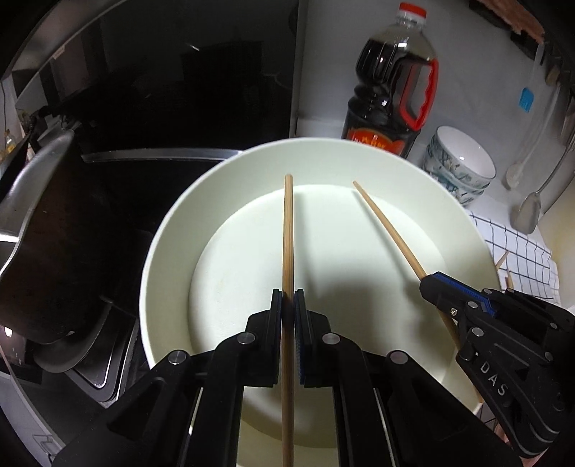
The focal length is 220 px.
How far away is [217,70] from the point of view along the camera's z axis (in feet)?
0.664

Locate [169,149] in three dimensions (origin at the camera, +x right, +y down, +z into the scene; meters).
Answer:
(-0.199, -0.153, 0.312)

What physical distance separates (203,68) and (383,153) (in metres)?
0.241

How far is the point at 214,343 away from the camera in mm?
151

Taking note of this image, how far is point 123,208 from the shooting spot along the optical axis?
0.827ft

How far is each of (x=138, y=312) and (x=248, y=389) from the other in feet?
0.410

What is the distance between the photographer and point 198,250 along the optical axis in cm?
18.7

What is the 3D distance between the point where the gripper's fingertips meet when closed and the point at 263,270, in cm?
6.3

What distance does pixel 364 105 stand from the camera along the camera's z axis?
209mm

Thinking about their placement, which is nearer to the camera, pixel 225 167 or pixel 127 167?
pixel 225 167

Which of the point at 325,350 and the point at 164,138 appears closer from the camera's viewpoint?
the point at 325,350

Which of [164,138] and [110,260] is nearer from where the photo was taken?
[110,260]

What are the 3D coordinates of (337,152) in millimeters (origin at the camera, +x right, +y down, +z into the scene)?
(53, -93, 216)

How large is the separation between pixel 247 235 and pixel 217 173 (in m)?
0.065

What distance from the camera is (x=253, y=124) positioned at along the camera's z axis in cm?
26.6

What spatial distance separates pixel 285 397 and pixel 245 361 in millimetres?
52

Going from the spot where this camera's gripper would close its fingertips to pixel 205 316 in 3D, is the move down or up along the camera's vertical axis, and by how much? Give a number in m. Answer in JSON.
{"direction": "down", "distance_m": 0.027}

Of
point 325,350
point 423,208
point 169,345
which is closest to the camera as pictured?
point 325,350

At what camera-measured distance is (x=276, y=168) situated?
215mm

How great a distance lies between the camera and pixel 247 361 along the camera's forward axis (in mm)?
71

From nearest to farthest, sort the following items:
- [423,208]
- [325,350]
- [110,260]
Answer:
[325,350], [110,260], [423,208]

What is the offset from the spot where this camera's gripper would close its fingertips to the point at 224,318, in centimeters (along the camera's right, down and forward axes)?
(-5.0, 2.8, 3.3)

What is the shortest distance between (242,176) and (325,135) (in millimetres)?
204

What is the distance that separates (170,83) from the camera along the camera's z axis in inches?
8.51

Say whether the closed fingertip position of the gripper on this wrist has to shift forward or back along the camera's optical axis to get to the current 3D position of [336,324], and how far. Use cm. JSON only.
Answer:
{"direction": "forward", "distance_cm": 3.7}

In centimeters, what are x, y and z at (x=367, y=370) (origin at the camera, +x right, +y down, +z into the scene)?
(2.7, 4.3, 6.1)

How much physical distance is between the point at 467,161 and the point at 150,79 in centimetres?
49.4
